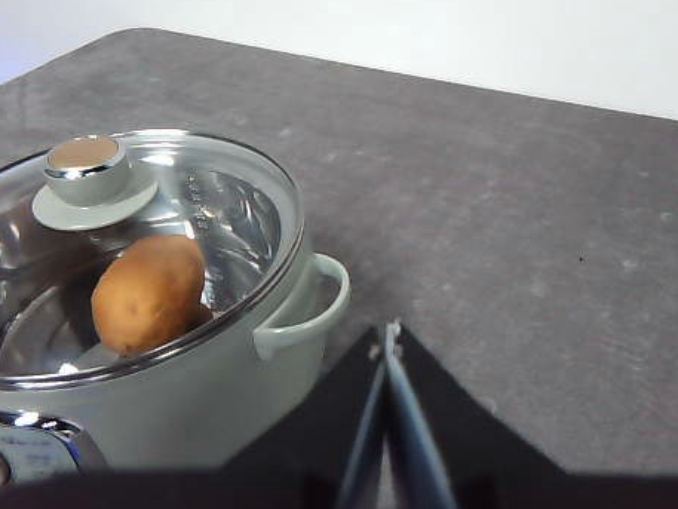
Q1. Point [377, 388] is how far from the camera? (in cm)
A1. 10.9

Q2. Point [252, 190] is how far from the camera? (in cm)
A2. 46.3

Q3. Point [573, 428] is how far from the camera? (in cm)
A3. 44.5

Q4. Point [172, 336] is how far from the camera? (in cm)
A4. 44.3

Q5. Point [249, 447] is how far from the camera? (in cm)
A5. 8.6

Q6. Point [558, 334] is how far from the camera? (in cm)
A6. 50.6

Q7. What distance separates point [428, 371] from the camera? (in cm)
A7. 10.8

